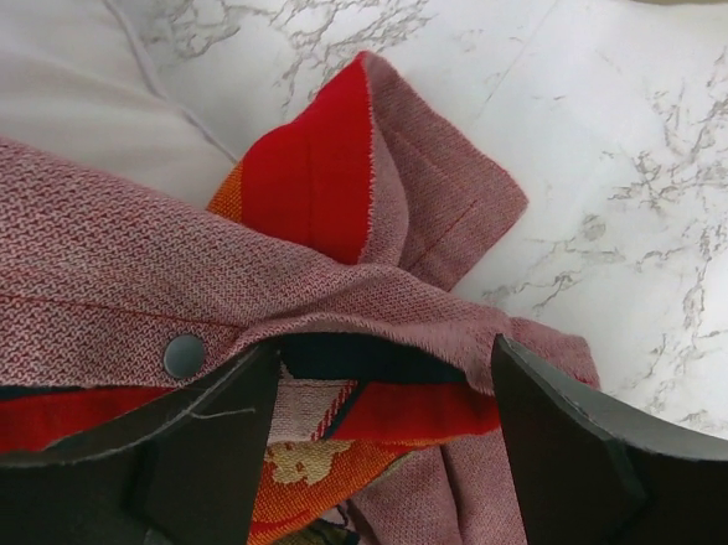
Suppose you drive the end effector forward by 2 cm. Would you still come up short of the pillow at pixel 78,95? -> Yes.
I need to line up with the pillow at pixel 78,95. How far sideways? Tell me briefly. -> 8.4 cm to the left, roughly.
